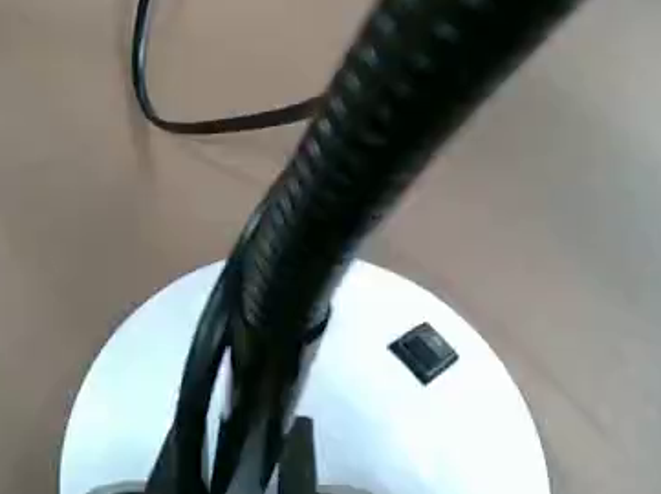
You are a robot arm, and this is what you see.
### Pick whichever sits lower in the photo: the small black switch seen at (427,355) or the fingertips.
the fingertips

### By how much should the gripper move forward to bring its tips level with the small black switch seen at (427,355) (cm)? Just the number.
7.2

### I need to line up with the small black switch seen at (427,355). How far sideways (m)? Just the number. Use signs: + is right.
+0.052

